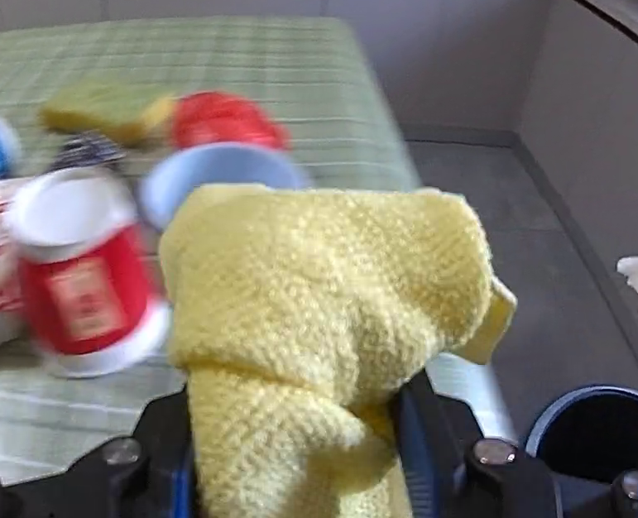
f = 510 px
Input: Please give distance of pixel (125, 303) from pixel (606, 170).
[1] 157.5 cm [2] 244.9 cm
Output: 1
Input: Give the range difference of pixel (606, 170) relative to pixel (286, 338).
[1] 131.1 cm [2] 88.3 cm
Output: 1
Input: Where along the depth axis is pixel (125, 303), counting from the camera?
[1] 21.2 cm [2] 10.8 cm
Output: 1
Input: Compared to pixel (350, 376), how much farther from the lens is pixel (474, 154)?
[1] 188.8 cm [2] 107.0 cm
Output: 1
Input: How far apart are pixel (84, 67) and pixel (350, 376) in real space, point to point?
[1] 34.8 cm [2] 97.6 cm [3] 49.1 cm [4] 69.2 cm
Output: 3
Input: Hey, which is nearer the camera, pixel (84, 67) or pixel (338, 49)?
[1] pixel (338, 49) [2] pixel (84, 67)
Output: 2
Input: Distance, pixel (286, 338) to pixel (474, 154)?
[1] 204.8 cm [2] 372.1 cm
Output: 1
